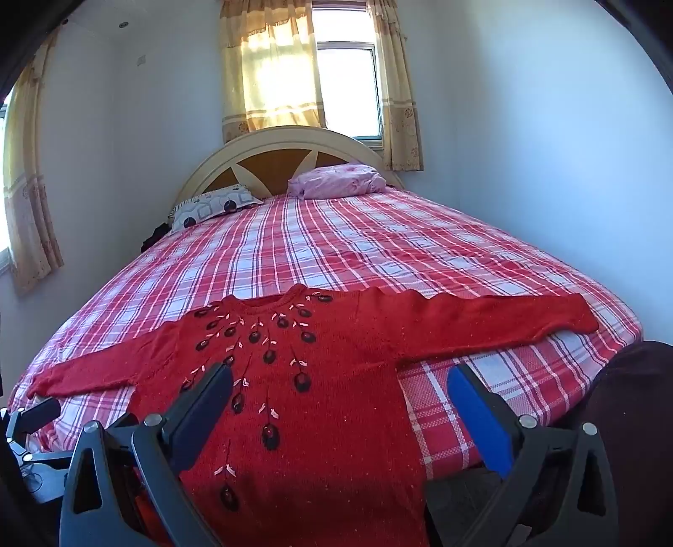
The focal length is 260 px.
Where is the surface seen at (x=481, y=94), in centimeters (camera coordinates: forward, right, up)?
(126.0, 103.3, 141.4)

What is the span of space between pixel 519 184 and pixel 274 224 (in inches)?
59.28

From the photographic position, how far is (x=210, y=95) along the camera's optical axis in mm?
1327

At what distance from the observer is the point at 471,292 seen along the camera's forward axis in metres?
0.40

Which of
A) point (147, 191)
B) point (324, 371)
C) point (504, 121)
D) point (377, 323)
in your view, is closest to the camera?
point (324, 371)

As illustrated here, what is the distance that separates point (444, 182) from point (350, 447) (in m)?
2.13

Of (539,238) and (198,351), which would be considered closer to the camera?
(198,351)

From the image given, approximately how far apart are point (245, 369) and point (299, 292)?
0.19 metres

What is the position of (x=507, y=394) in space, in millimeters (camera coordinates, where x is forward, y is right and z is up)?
(222, 184, -114)

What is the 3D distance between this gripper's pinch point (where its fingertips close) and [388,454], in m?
0.12

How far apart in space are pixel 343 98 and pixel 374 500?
2.11m

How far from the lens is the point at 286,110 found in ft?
4.87

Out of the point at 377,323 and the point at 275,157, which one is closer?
the point at 377,323

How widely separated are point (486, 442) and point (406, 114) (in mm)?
2034

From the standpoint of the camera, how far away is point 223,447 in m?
0.19

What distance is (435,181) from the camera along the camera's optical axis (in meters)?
1.85

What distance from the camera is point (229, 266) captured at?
61.9 cm

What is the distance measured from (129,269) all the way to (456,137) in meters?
2.32

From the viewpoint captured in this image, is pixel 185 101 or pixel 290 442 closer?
pixel 290 442

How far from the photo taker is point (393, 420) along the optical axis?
209mm

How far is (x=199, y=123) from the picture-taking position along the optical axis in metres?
1.41

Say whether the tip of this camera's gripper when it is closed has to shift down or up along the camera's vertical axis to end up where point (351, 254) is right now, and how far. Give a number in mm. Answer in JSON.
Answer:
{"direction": "up", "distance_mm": 120}

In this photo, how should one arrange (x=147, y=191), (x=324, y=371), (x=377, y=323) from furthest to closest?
(x=147, y=191) > (x=377, y=323) > (x=324, y=371)

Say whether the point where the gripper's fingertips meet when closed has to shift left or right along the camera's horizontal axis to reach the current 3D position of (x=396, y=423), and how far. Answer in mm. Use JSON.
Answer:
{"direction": "right", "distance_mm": 50}

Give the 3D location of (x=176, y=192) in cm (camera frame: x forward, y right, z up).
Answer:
(157.9, -122.1, 73.9)

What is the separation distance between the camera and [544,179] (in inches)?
41.51

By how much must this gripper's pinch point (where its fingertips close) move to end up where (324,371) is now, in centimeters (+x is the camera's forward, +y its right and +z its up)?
(13.9, -1.7, -5.0)
